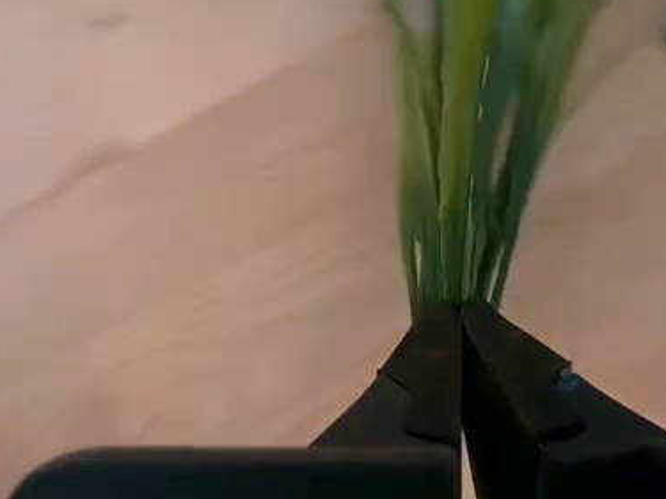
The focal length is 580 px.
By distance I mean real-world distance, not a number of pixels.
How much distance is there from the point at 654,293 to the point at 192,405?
0.544 feet

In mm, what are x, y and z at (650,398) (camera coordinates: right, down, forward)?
(112, 53, 193)

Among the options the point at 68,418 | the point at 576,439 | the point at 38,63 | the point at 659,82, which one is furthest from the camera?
the point at 68,418

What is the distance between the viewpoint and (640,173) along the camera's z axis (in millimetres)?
177

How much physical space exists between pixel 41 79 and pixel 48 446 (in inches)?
5.15

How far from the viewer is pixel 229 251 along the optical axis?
199 mm

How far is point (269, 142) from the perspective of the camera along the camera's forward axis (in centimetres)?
19.0

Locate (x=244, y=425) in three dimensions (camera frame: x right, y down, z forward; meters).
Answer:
(-0.031, 0.063, 0.213)

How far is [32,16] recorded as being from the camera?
19.0 centimetres

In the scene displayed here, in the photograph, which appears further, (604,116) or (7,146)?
(7,146)

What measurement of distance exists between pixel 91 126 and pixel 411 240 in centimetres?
11.1

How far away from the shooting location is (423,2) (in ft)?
0.57

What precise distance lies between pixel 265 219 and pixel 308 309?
0.03 m

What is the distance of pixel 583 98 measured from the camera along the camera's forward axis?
0.571ft

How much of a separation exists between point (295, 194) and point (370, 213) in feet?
0.08

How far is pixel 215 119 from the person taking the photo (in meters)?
0.19

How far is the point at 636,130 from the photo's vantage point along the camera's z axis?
174mm

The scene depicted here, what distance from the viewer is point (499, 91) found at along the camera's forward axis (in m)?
0.17

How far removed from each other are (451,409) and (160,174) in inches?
6.10

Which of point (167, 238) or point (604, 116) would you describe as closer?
point (604, 116)

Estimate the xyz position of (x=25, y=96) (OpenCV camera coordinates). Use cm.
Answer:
(-9.9, -5.0, 19.6)

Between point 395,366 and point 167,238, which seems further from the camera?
point 167,238

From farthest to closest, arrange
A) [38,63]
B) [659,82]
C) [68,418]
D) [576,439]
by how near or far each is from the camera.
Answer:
1. [68,418]
2. [38,63]
3. [659,82]
4. [576,439]
